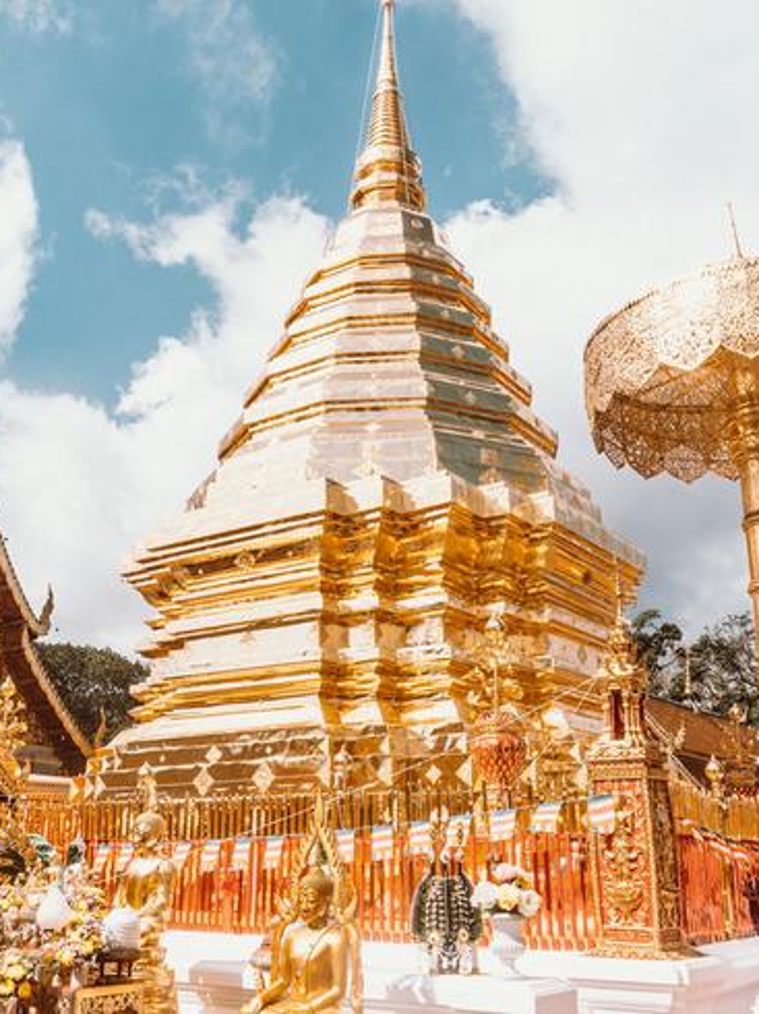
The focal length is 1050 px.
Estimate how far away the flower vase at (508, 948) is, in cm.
531.2
